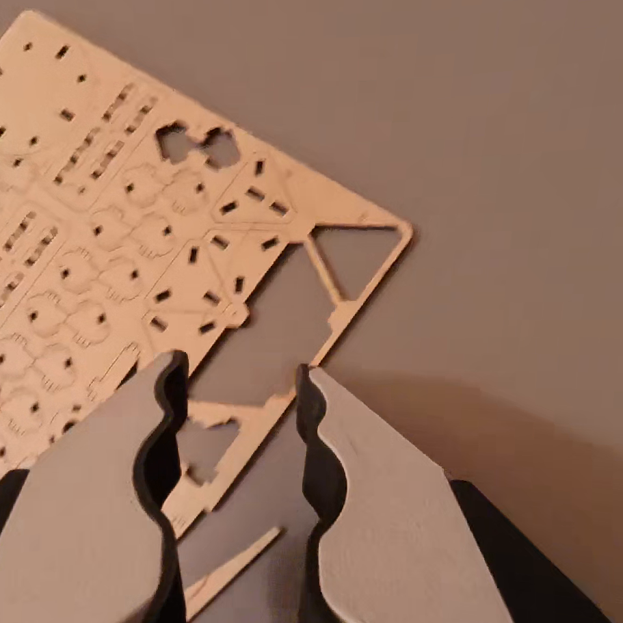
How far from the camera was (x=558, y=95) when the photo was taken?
0.209 metres

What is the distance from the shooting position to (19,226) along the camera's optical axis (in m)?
0.206

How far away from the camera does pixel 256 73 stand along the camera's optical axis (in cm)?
22.3

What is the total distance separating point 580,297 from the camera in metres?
0.184

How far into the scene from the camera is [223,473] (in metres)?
0.169

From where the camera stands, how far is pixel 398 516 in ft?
0.273

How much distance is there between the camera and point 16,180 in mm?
213

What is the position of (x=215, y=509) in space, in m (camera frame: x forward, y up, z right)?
(0.167, -0.065, -0.032)

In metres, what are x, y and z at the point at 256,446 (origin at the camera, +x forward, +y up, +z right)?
(0.172, -0.045, -0.019)

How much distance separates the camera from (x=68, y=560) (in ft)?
0.226

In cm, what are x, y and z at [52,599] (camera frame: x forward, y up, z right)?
(6.3, -3.8, -3.4)

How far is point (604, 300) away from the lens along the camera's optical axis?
0.183 m
